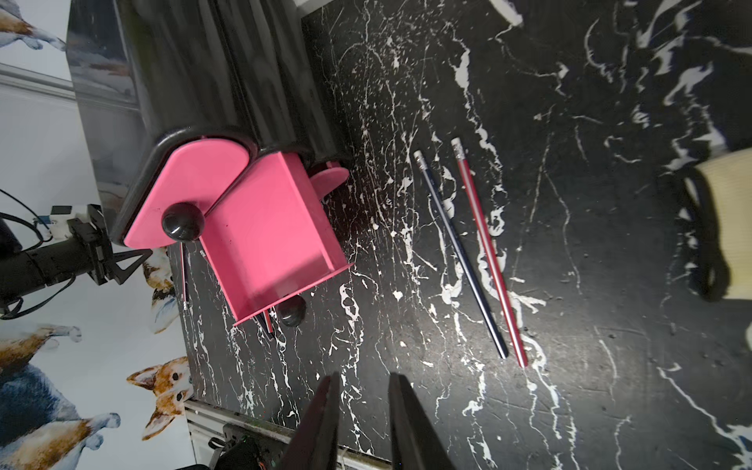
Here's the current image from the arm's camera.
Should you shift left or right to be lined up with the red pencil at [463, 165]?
right

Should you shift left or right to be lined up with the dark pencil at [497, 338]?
right

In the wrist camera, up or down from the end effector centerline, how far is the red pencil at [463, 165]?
up by 3.9 centimetres

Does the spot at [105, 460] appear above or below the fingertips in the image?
below

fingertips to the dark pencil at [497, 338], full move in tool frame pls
right by 11.3 centimetres; down by 8.5 centimetres; forward by 10.5 centimetres

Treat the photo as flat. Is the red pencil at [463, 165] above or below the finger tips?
above

